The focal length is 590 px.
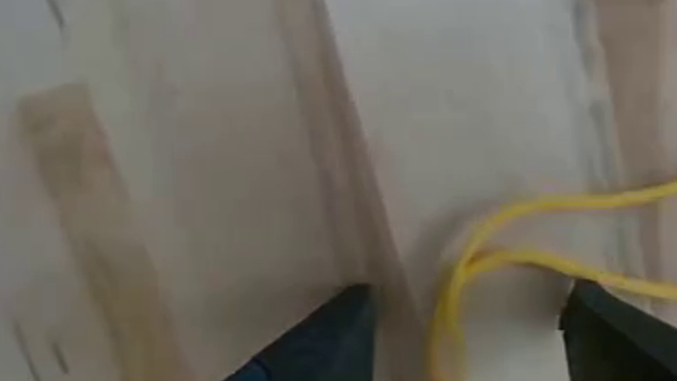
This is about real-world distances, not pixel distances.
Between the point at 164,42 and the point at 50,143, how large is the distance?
27 millimetres

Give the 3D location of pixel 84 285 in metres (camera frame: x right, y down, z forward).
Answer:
(-0.045, 0.017, 0.113)

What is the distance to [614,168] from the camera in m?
0.099

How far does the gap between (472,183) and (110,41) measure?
0.066m

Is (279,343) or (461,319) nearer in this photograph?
(279,343)

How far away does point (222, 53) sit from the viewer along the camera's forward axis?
0.103 m

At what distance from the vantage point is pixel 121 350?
11.5cm

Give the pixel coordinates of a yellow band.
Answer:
(648,250)

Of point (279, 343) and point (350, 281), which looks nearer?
point (279, 343)

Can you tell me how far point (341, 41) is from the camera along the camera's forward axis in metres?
0.101

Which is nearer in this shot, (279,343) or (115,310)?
(279,343)

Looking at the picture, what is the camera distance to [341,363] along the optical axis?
7.5 centimetres

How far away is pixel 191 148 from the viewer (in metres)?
0.107

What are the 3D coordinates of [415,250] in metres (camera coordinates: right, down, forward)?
(0.014, 0.011, 0.106)

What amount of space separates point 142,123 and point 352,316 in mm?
51

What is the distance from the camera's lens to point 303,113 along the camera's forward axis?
10.4 cm

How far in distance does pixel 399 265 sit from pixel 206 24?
2.07 inches

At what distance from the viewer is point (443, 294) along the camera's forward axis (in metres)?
0.107
